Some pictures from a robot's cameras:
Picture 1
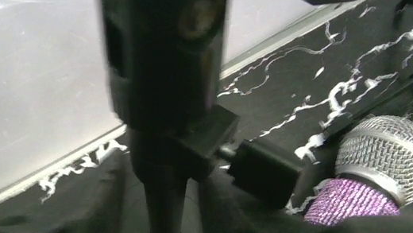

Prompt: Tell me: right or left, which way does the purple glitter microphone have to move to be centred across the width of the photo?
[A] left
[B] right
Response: A

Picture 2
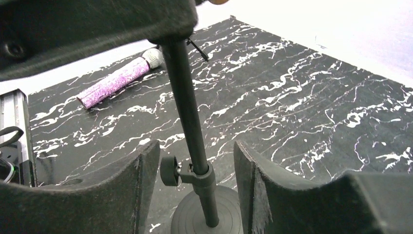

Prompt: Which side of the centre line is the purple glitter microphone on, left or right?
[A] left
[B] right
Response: A

